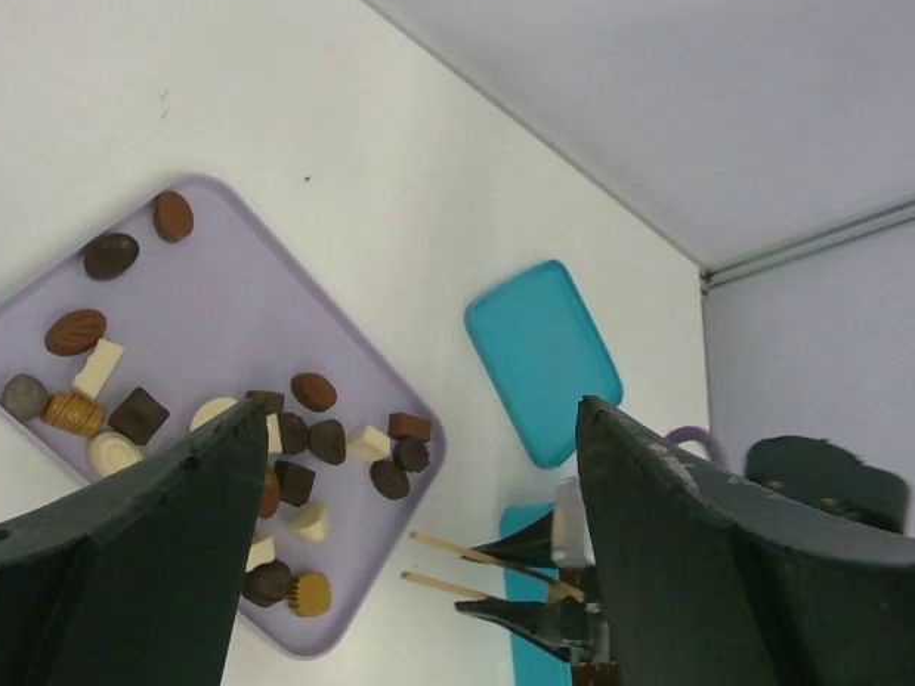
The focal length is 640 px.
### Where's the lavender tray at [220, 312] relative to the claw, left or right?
left

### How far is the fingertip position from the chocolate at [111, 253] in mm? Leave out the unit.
327

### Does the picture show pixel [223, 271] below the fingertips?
no

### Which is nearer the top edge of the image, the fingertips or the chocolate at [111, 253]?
the chocolate at [111, 253]

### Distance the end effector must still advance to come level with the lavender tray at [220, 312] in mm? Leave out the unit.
222

